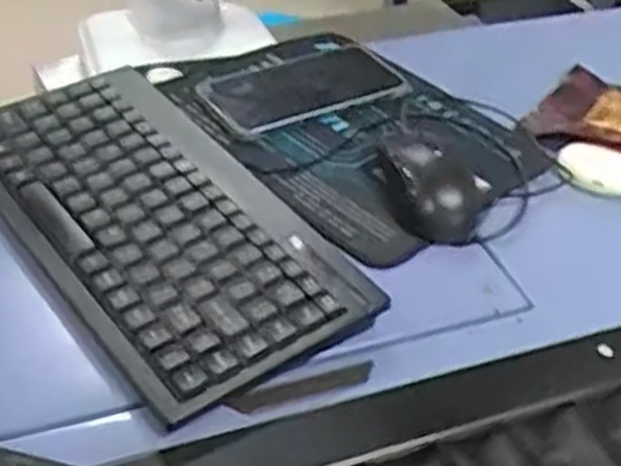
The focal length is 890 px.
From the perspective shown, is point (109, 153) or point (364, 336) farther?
point (109, 153)

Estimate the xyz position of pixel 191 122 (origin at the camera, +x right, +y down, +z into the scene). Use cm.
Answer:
(-8.5, -7.9, 63.5)

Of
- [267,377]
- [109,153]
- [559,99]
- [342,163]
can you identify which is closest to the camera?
[267,377]

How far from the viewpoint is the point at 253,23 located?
1375 mm

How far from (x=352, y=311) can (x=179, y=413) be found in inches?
4.36

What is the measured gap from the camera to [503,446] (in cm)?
47.3

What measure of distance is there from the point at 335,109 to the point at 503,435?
0.311 m

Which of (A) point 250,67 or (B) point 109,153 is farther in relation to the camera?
(A) point 250,67

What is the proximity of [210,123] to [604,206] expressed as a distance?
297 millimetres

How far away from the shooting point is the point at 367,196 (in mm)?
606

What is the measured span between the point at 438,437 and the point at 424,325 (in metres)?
0.078

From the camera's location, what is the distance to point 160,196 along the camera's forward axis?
549mm

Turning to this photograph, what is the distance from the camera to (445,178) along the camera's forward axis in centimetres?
61.3

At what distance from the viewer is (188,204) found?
0.549 meters

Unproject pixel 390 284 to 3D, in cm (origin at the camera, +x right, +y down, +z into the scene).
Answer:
(5.0, 3.2, 55.2)

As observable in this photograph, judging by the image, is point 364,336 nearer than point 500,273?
Yes

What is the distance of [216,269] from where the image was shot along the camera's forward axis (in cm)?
50.6

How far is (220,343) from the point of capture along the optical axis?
46.5cm

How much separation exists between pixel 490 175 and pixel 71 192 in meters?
0.289

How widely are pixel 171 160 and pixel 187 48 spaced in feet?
2.504

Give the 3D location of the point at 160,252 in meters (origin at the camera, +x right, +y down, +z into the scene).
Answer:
(-0.086, 0.011, 0.511)

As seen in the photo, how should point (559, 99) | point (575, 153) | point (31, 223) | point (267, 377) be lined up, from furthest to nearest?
point (559, 99), point (575, 153), point (31, 223), point (267, 377)

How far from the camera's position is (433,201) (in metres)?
0.599
